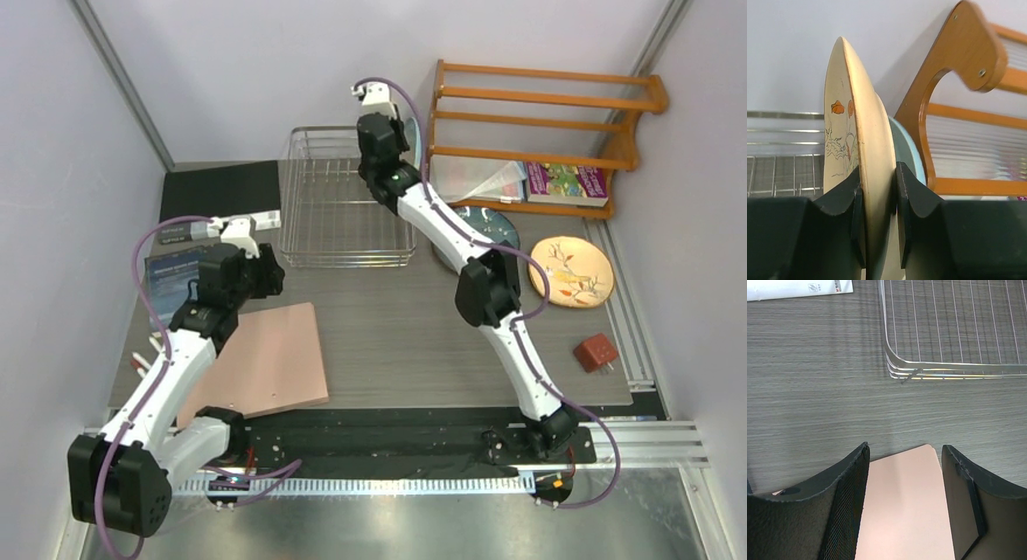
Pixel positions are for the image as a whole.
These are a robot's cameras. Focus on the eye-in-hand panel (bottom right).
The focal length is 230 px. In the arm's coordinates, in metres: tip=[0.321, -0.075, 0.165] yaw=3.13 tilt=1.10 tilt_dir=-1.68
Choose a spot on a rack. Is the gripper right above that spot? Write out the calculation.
Rack: at (982, 338)
Going straight down, the gripper lands at: (887, 459)
Error right in the picture ≈ 0.142 m
Error up in the picture ≈ 0.184 m
Picture right, in the arm's axes = (cos(yaw), sin(yaw)) = (cos(3.13), sin(3.13)) = (-1.000, 0.012)
Picture up, in the arm's axes = (-sin(yaw), cos(yaw)) = (-0.012, -1.000)
Move = error right × picture right + error up × picture up = 0.142 × (-1.000, 0.012) + 0.184 × (-0.012, -1.000) = (-0.144, -0.182) m
New position = tip + move = (0.321, -0.075) + (-0.144, -0.182) = (0.177, -0.257) m
Distance to move = √((-0.144)² + (-0.182)²) = 0.232 m
Lined up (within 0.02 m)? 0.232 ≥ 0.02, so no
